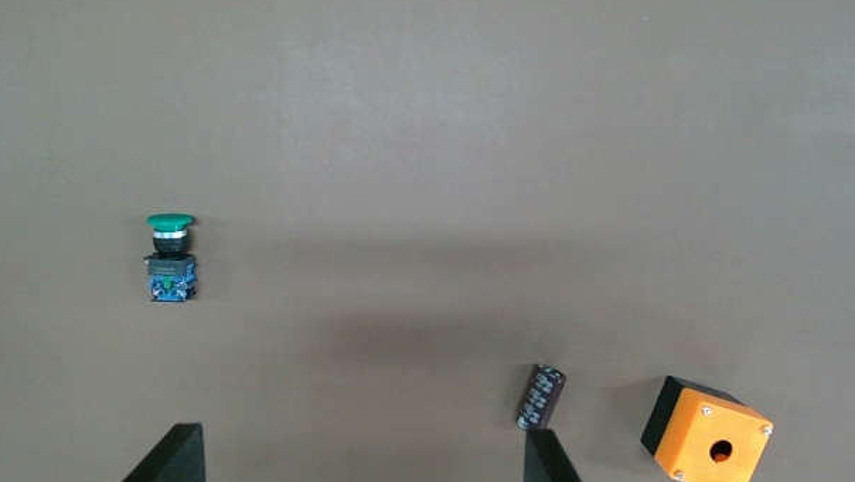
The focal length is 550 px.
In the camera frame (x right, y down, z forward), what are the coordinates of the small dark cylinder if the origin is placed at the point where the gripper's fingertips meet? Use centimeters.
Answer: (13.9, 8.8, 35.4)
